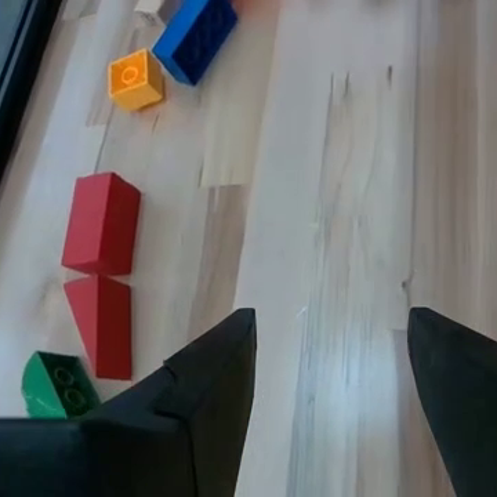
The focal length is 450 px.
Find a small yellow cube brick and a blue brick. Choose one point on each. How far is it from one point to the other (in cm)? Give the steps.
Small yellow cube brick: at (134, 71), depth ≈ 32.1 cm
Blue brick: at (189, 36), depth ≈ 30.4 cm
Difference across the image ≈ 4.7 cm
Depth difference = 32.1 - 30.4 = 1.7 cm
Distance = sqrt(difference across the image^2 + depth difference^2) = sqrt(4.7^2 + 1.7^2) = 5.0 cm
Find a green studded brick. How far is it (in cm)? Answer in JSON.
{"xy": [60, 395], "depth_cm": 24.8}
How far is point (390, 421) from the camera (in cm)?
21.4
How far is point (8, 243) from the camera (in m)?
0.337
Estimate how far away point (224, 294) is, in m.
0.264
